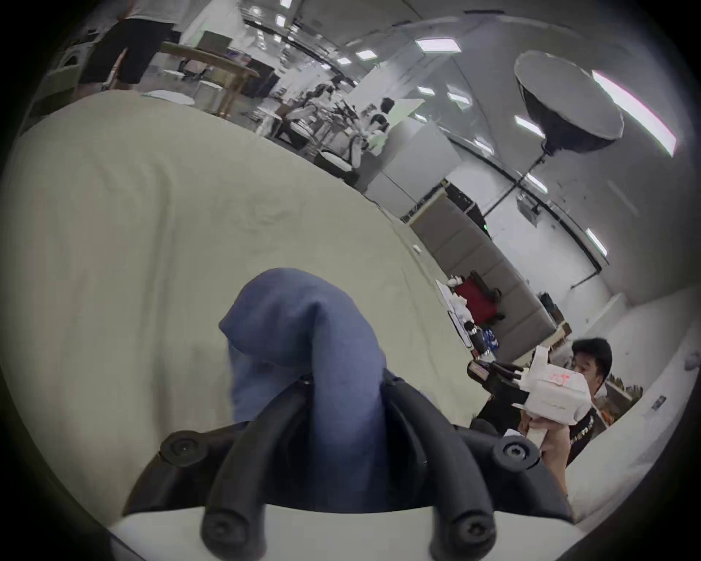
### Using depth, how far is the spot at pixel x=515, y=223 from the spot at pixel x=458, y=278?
656.1 centimeters

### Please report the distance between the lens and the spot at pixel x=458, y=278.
99.0 centimeters

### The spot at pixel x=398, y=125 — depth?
305.5 centimeters

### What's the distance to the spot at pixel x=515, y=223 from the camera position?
516.1 centimeters

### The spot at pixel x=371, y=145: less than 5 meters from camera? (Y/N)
Y

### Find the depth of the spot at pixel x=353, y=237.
57.9 centimeters

